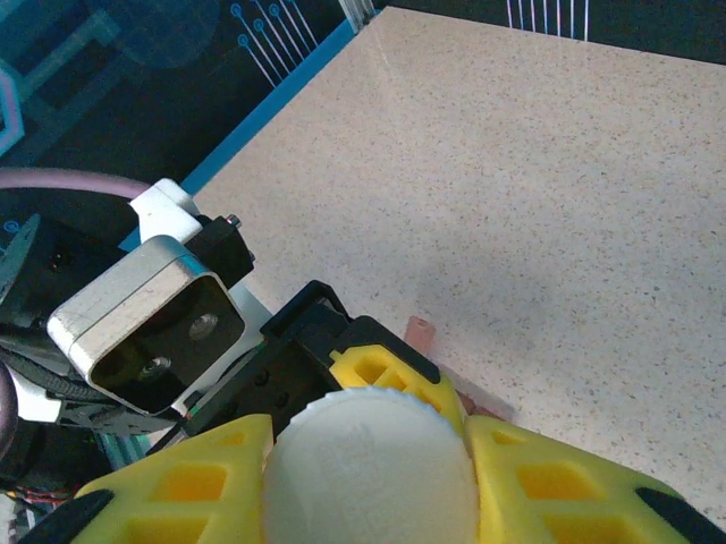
Q: how far r the fingers from the white cap
(in cm)
A: 1.6 centimeters
